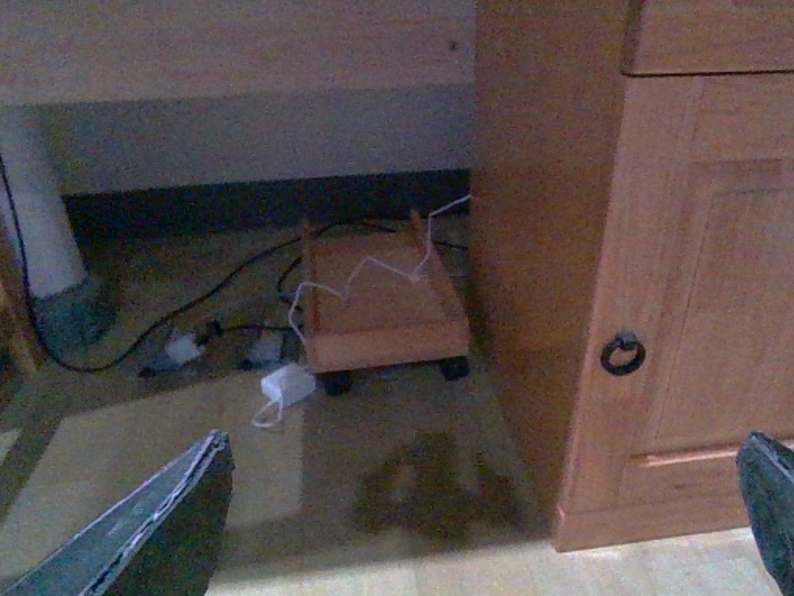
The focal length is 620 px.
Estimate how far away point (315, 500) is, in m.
0.786
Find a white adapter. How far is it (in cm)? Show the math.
Location: (287, 386)
Edges: (253, 418), (305, 369)
Apparent span = sqrt((305 - 253)**2 + (418 - 369)**2) = 71 px
Physical span ~ 10.4 cm
Depth = focal length * physical span / apparent span = 620 * 10.4 / 71 = 90.8 cm
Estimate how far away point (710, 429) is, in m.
0.647
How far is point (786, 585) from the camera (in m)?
0.088
